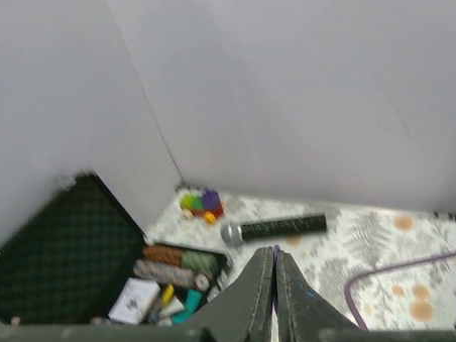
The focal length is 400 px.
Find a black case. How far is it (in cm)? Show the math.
Location: (63, 269)
Opposite edges: (17, 317), (126, 211)
Span in the image = sqrt((126 - 17)^2 + (317 - 211)^2) = 152 px
Real span: about 28.2 cm
Depth = focal length * real span / span in the image = 400 * 28.2 / 152 = 74.2 cm
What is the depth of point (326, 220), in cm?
85.5
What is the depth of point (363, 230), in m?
0.848
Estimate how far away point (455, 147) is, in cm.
77.0
